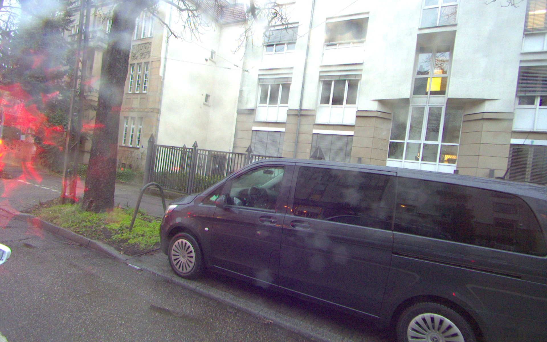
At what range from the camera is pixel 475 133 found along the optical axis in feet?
38.4

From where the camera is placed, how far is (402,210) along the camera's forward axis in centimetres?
278

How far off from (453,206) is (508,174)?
11.3 meters

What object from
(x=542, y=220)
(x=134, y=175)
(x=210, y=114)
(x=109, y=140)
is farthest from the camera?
(x=210, y=114)

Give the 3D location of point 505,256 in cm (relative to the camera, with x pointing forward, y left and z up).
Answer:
(241, -198, -64)

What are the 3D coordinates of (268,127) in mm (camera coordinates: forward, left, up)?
(16007, 354, 2821)

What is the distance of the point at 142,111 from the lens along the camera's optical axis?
21.0 metres

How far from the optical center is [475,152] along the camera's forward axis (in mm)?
11652

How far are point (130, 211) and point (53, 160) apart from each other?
11.3 meters

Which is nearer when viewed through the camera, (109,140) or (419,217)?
(419,217)

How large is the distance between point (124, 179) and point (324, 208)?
16.8 m

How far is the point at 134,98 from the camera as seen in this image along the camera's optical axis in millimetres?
21480

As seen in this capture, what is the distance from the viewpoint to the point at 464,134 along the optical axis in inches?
477

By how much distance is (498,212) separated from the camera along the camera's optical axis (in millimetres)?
2438

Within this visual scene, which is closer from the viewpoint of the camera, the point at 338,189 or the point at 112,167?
the point at 338,189

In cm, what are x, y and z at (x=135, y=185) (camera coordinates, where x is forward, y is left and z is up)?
(1684, 837, -36)

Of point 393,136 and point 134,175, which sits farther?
point 134,175

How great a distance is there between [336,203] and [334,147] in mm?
11551

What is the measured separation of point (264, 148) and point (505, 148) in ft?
36.0

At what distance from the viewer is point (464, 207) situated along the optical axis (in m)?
2.57

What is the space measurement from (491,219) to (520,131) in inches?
454

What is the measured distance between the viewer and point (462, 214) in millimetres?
2543

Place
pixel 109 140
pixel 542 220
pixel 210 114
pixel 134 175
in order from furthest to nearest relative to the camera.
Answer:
pixel 210 114 → pixel 134 175 → pixel 109 140 → pixel 542 220
